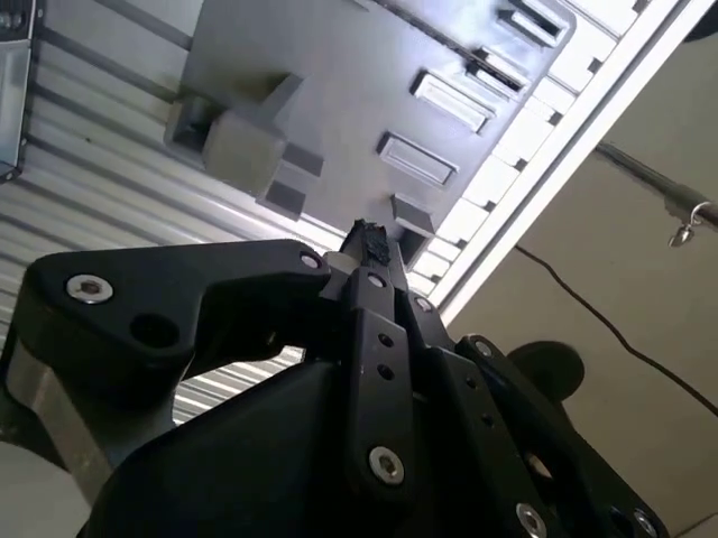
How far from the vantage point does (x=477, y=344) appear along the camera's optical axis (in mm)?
114

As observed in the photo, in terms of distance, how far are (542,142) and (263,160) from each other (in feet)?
0.764

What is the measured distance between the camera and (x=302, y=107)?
1.014 feet

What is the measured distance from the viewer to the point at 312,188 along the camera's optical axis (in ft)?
1.122

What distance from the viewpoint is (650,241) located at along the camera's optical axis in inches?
50.45

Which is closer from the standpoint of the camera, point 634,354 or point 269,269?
point 269,269

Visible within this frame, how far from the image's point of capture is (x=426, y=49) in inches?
11.39

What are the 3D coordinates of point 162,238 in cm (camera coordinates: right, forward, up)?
(-16.5, 37.3, 2.5)

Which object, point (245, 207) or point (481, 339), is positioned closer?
point (481, 339)

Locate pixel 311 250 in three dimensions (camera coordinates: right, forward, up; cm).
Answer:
(-1.2, 11.5, 0.5)

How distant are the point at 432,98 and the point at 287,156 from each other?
0.345 feet

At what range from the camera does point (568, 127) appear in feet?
1.063

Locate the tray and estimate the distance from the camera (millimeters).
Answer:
(337, 91), 304 millimeters

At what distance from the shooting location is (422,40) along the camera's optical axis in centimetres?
28.6

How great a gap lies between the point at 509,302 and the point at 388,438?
55.45 inches

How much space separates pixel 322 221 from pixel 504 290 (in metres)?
1.118

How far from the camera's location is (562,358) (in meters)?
1.501

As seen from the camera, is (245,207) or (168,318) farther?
(245,207)
